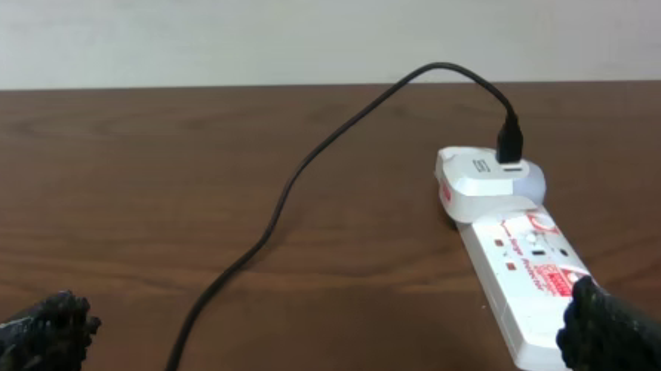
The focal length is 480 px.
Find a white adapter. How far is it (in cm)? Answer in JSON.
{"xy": [528, 263], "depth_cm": 30.2}
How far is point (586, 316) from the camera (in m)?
0.084
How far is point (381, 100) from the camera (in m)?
0.538
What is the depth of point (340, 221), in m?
0.384
